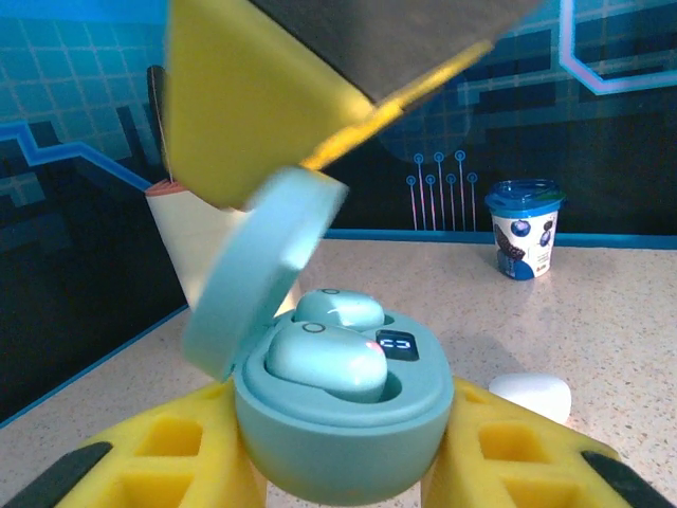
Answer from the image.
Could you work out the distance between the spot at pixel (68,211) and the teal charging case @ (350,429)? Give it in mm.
575mm
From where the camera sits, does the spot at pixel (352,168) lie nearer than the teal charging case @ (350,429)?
nope
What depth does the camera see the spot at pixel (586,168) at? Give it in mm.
607mm
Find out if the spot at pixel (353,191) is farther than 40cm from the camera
yep
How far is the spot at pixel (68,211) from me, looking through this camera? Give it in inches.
20.2in
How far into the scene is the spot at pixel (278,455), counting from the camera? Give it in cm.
6.1cm
